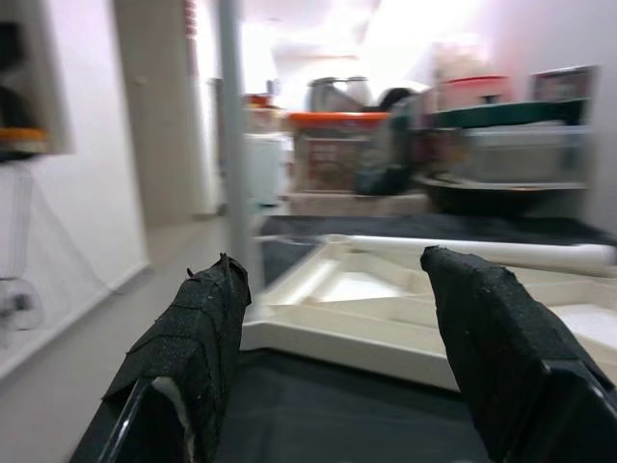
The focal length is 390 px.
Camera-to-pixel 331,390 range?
Estimated at 39.3 centimetres.
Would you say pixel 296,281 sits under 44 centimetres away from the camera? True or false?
False
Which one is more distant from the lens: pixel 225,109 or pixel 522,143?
Pixel 522,143, I'd say.
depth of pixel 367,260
65.7 centimetres from the camera.
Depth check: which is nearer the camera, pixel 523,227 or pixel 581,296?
Closer: pixel 581,296
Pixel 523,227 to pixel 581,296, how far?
The distance is about 37.3 centimetres.
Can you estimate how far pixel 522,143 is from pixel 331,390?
My estimate is 77.0 centimetres.
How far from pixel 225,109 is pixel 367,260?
They're about 36.7 centimetres apart.
